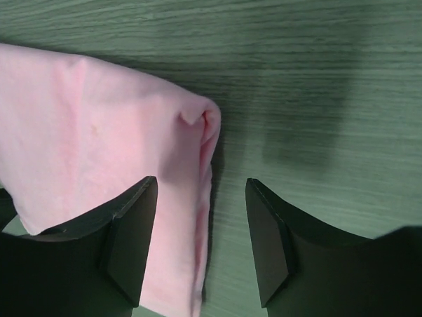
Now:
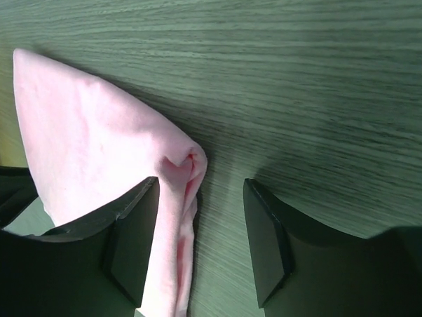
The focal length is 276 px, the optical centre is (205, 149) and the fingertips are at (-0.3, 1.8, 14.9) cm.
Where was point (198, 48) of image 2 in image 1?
[207, 3]
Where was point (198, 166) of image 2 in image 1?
[212, 124]
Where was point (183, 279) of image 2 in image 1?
[200, 255]
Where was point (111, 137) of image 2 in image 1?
[107, 116]
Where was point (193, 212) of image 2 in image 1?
[210, 176]
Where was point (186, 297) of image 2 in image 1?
[203, 275]
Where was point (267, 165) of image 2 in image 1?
[289, 109]
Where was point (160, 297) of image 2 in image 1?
[178, 276]
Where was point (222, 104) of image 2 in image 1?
[237, 57]
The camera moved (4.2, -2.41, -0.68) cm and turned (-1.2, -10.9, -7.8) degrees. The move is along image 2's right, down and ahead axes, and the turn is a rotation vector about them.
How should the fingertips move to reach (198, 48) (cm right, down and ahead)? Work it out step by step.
Match in image 1: (207, 3)
Lens distortion: small
With the camera's turn undone = (207, 3) rotated by (1.2, 10.9, 7.8) degrees = (282, -3)
Shift in x = 282 - 198 = 84 px
Pixels from centre = 282 - 205 = 77 px
Depth = (focal length · move right - pixels from centre · move ahead) / shift = (276 · 4.2 - 77 · (-0.68)) / 84 = (1159.2 - (-52.36)) / 84 = 1211.56 / 84 = 14.4 cm
Right of the camera = (x - centre x) · depth / focal length = (198 - 205) · 14.4 / 276 = -0.4 cm
Down from the camera = (y - centre y) · depth / focal length = (48 - 149) · 14.4 / 276 = -5.3 cm
Offset = (right, down, depth) - fingertips = (-0.4, -5.3, 14.4) - (-0.3, 1.8, 14.9) = (-0.1, -7.1, -0.5) cm
Between the fingers? no
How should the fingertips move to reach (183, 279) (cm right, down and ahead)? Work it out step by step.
Match in image 1: (200, 255)
Lens distortion: small
With the camera's turn undone = (200, 255) rotated by (1.2, 10.9, 7.8) degrees = (239, 251)
Shift in x = 239 - 183 = 56 px
Pixels from centre = 239 - 205 = 34 px
Depth = (focal length · move right - pixels from centre · move ahead) / shift = (276 · 4.2 - 34 · (-0.68)) / 56 = (1159.2 - (-23.12)) / 56 = 1182.32 / 56 = 21.1 cm
Right of the camera ≈ -1.7 cm
Down from the camera ≈ 10.1 cm
Offset = (right, down, depth) - fingertips = (-1.7, 10.1, 21.1) - (-0.3, 1.8, 14.9) = (-1.4, 8.3, 6.2) cm
Between the fingers? no
